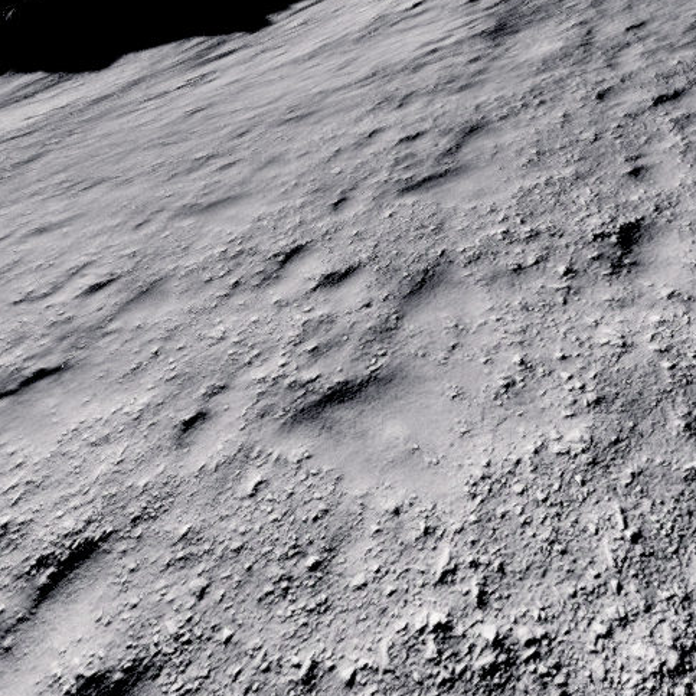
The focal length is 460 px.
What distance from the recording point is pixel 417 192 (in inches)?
261

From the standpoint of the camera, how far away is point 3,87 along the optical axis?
123ft

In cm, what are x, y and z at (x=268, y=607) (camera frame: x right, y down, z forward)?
(-49, 162, 309)

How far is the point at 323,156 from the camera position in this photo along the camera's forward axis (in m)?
8.77

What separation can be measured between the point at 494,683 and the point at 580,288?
10.9 ft

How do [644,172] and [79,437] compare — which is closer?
[79,437]

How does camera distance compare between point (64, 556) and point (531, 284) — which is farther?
point (531, 284)

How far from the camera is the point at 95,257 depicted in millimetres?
8298

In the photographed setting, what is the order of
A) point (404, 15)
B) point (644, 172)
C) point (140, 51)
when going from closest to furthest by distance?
point (644, 172), point (404, 15), point (140, 51)

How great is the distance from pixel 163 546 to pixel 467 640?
2.27 meters

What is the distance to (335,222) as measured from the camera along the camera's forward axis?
6682 mm

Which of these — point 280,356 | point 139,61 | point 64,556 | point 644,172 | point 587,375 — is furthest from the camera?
point 139,61

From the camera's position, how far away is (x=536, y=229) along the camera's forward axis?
5167mm

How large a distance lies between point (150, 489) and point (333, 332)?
2.18 meters

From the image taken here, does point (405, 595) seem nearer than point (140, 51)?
Yes

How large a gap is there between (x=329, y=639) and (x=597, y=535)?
170 centimetres

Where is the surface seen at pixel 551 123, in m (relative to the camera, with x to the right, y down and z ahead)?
(3.29, -3.65, 6.99)

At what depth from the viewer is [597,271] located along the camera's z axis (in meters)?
4.41

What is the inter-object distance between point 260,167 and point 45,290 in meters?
4.40

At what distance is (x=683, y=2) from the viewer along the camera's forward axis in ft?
30.0

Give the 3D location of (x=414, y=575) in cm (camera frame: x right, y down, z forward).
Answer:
(42, 139, 294)

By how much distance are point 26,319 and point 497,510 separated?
7331 millimetres

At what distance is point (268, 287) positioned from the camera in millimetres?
5931
